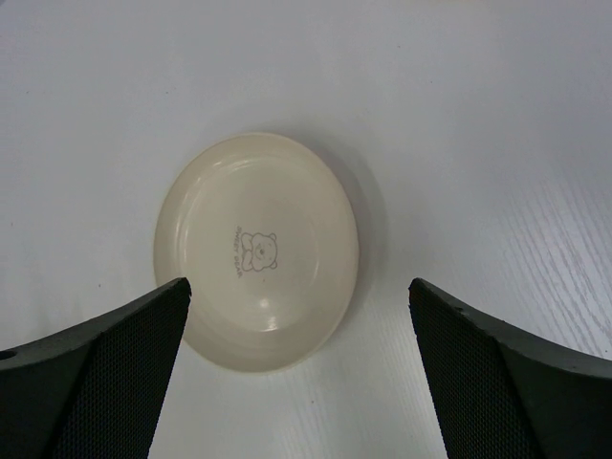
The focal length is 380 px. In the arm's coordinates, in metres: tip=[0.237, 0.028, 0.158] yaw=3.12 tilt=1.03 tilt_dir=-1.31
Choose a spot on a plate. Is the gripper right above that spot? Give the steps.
Plate: pixel (191, 220)
Going straight down, the gripper lands at: (381, 275)
Gap right in the picture ~ -0.175 m
Gap up in the picture ~ 0.048 m
Picture right, in the arm's axes = (cos(yaw), sin(yaw)) = (cos(3.12), sin(3.12)) = (-1.000, 0.022)
Picture up, in the arm's axes = (-sin(yaw), cos(yaw)) = (-0.022, -1.000)
Move = gap right * picture right + gap up * picture up = -0.175 * (-1.000, 0.022) + 0.048 * (-0.022, -1.000) = (0.174, -0.052) m
Goal = tip + move = (0.237, 0.028) + (0.174, -0.052) = (0.411, -0.024) m
Length of the move = sqrt(0.174**2 + (-0.052)**2) = 0.182 m
Lined up (within 0.02 m)? 0.182 >= 0.02, so no
